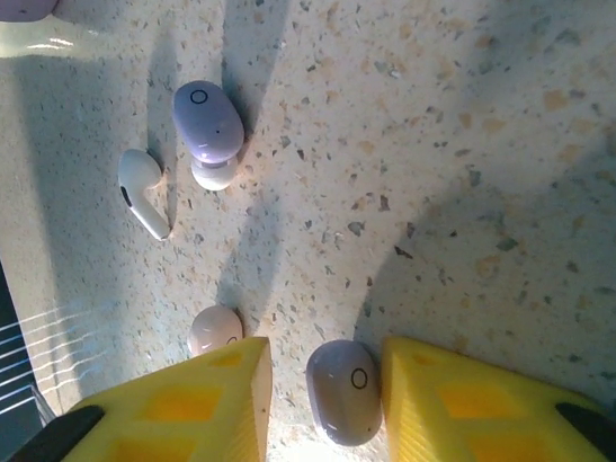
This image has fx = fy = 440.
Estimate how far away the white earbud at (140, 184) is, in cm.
15.0
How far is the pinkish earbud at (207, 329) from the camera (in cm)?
13.0
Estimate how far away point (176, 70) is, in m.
0.131
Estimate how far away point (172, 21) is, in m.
0.126
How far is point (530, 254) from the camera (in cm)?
6.7
